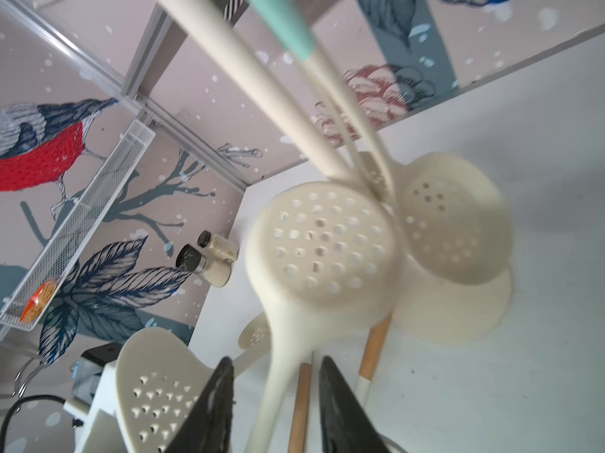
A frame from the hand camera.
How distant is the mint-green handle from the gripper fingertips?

0.144m

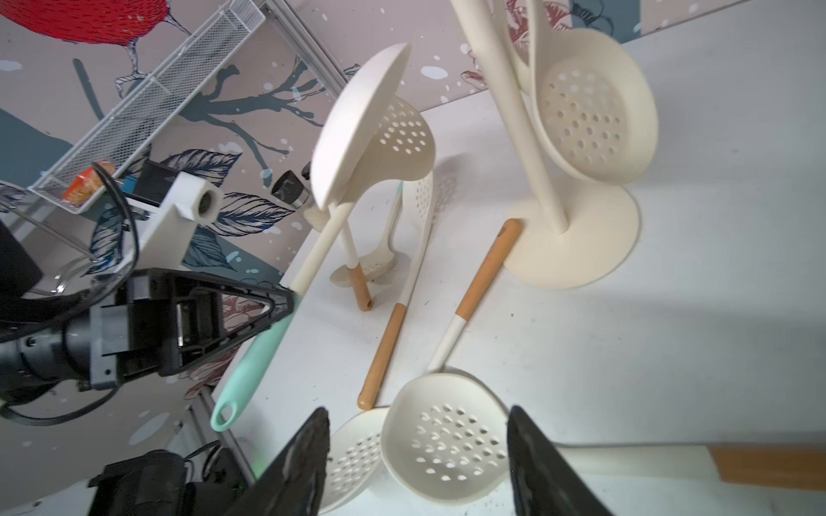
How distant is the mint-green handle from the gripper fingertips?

0.174m

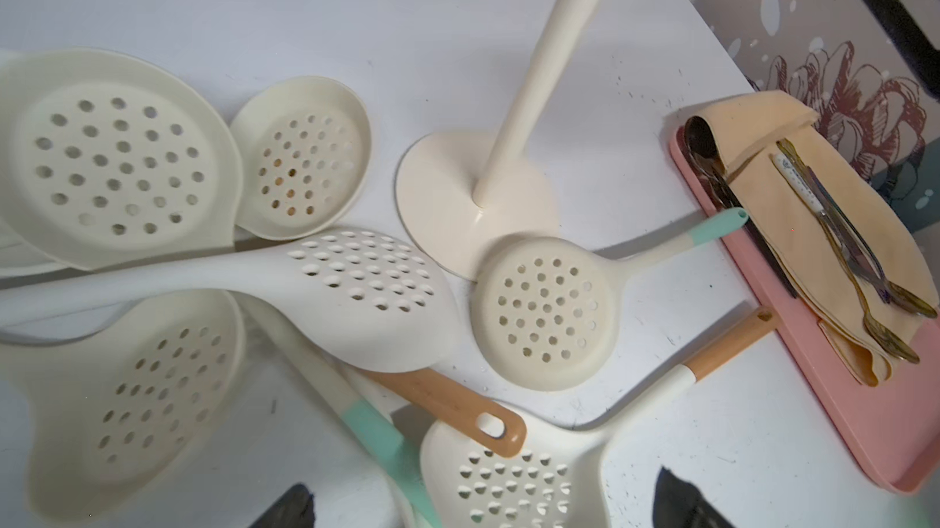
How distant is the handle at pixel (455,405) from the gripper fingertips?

0.115m

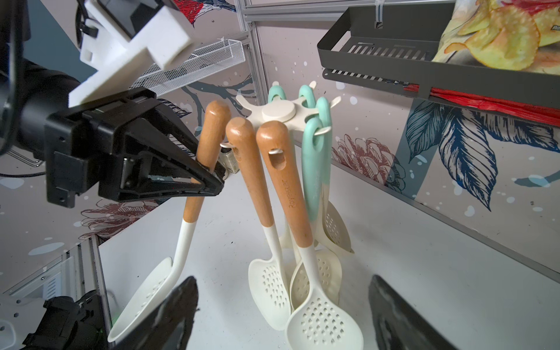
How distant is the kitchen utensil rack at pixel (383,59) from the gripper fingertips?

0.326m

